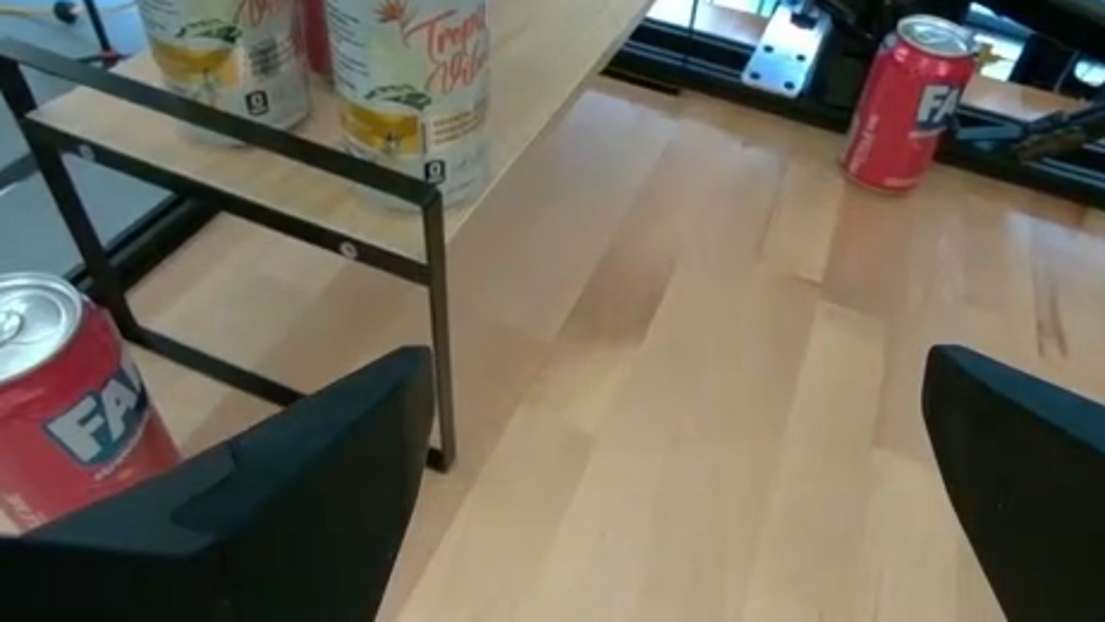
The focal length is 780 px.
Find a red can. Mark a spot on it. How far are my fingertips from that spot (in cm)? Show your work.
Where the fingertips would meet: at (671, 378), depth ≈ 11.0 cm
Red can: at (924, 58), depth ≈ 51.8 cm
Ahead = object depth − fingertip depth = 51.8 − 11.0 = 40.8 cm
Right of the fingertips ≈ 20.8 cm
Down from the fingertips ≈ -14.3 cm
Total distance = √(ahead² + right² + down²) = √(40.8² + 20.8² + (-14.3)²) = 48.0 cm
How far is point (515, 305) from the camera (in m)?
0.473
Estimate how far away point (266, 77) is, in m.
0.308
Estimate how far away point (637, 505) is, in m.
0.385
